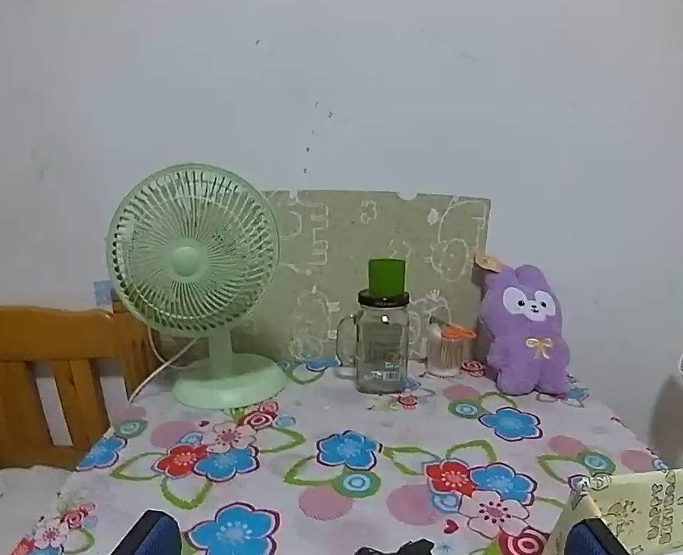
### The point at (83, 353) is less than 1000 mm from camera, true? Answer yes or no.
yes

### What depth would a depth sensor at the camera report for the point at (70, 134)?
704 mm

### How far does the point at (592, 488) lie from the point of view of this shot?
262 mm

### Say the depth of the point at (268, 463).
464 mm

